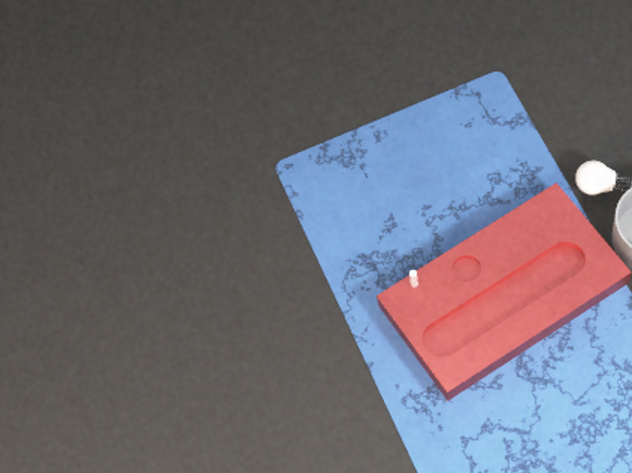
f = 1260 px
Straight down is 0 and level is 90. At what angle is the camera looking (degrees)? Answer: 28
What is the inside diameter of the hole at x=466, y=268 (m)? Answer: 0.026
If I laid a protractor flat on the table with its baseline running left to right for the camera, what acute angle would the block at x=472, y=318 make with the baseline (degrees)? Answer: 32
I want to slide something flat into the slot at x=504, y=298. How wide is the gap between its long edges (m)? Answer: 0.034
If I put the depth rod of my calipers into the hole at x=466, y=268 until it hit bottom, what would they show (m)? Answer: 0.005
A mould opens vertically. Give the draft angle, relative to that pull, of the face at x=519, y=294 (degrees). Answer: 90
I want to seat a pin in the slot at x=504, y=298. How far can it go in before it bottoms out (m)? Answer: 0.009
